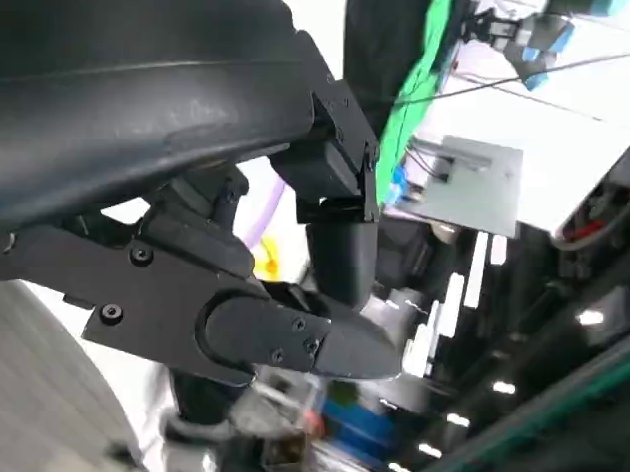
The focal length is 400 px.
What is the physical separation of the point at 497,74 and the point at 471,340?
390.8 cm

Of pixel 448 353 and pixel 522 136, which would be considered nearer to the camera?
pixel 522 136

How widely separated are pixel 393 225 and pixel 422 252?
25.8 centimetres

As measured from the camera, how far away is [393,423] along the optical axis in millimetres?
5263

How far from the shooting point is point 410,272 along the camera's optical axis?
2.475 metres

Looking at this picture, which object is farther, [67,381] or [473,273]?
[473,273]

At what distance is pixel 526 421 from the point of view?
3673mm

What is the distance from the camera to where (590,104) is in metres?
1.932

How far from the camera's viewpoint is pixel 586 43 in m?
1.770

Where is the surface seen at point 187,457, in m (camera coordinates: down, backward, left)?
(0.212, -0.373, 0.121)

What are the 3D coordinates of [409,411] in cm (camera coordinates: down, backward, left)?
(236.4, -523.6, -126.6)

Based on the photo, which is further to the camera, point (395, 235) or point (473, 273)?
point (473, 273)

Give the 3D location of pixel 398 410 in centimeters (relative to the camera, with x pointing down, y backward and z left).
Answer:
(235.8, -525.7, -112.2)

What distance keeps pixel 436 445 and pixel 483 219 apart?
15.457 ft

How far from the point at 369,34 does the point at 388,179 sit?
45.8 cm

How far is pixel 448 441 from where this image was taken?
5093 mm

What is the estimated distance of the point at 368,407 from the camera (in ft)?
17.467

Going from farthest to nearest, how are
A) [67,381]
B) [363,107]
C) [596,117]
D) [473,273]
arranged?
[473,273], [596,117], [67,381], [363,107]

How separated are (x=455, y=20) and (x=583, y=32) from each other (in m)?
1.042

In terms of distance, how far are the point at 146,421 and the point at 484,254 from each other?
512.1 cm

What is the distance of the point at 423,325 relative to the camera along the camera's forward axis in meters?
5.144

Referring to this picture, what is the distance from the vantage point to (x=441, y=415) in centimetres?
512.7

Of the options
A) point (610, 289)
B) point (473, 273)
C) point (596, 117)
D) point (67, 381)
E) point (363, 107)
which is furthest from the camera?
point (473, 273)
